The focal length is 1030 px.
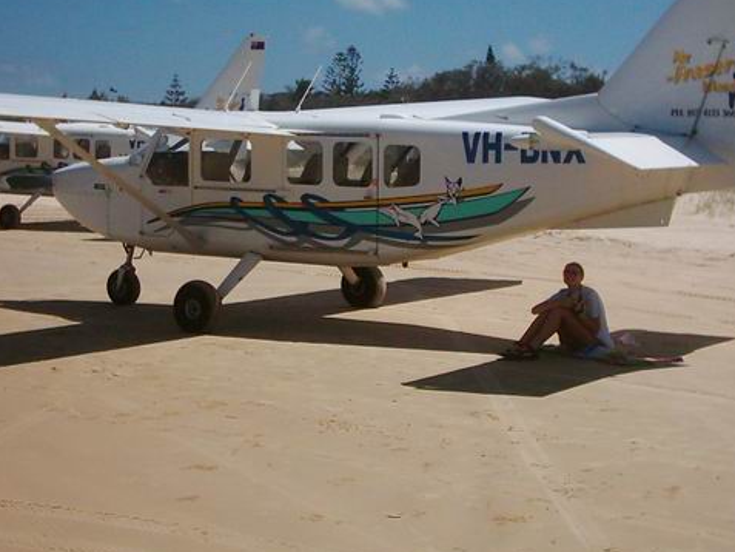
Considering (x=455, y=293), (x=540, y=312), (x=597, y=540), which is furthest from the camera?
(x=455, y=293)

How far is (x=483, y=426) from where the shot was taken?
7.48 meters

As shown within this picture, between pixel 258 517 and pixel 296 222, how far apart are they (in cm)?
615

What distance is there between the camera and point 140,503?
5.76 m

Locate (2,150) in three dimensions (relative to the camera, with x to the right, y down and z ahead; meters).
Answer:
(-8.13, -2.80, 22.88)

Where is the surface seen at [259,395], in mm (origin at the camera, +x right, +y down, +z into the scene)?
(-860, 948, 8302)

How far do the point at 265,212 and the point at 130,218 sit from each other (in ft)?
6.25

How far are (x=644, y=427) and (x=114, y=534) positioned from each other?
3887 mm

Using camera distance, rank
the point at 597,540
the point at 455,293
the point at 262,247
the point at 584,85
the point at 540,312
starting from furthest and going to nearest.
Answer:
the point at 584,85 > the point at 455,293 > the point at 262,247 > the point at 540,312 > the point at 597,540

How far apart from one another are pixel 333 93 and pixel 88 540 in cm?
6654

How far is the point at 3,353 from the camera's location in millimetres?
9704

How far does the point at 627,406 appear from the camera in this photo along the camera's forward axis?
803 cm

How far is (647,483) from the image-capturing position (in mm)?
6246

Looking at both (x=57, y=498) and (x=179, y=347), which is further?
(x=179, y=347)

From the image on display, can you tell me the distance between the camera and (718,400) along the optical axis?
830 centimetres

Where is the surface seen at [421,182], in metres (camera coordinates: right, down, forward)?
(0.57, -0.98, 10.86)

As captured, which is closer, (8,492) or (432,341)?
(8,492)

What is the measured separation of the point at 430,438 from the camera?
23.5 ft

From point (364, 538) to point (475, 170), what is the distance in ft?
19.4

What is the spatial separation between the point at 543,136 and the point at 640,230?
47.6ft

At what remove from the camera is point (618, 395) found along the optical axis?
8.39 metres

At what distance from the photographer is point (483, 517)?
5682 mm
